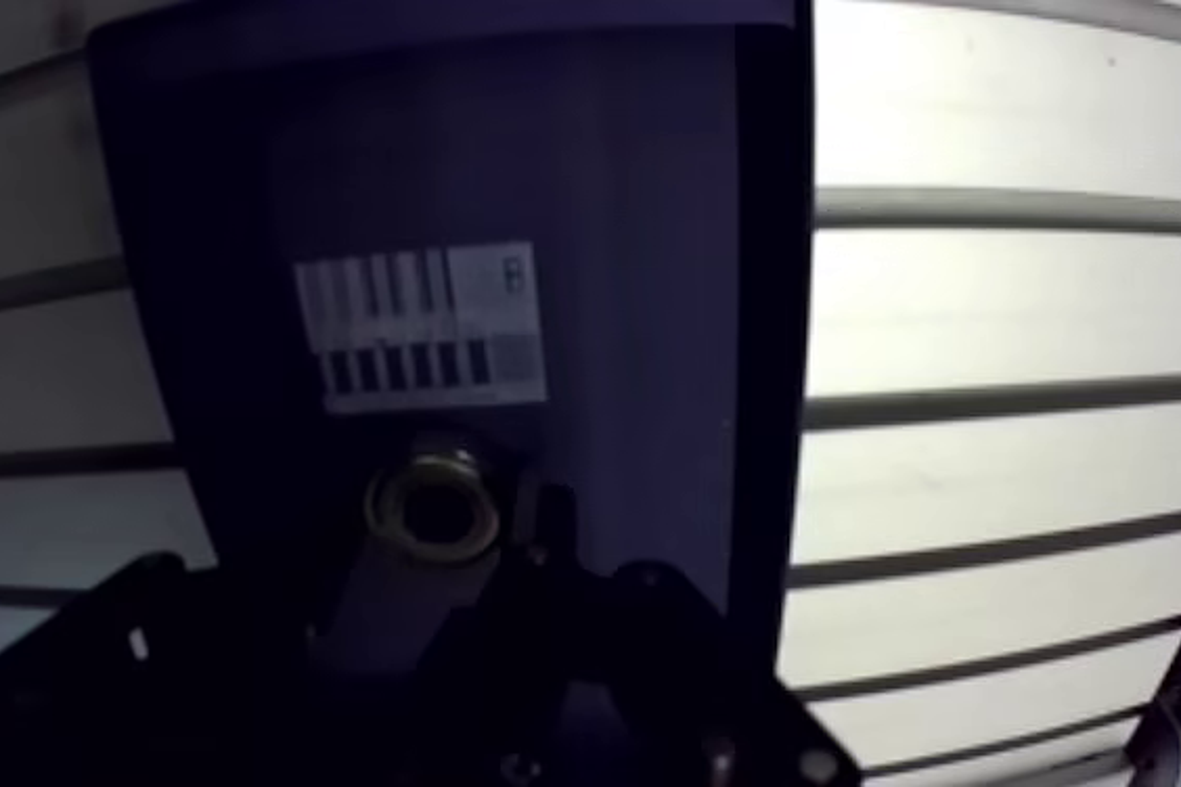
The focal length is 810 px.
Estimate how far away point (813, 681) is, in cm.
22.8
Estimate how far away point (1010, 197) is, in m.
0.163
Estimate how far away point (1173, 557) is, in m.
0.213
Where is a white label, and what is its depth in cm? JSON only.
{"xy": [419, 319], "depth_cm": 16.4}
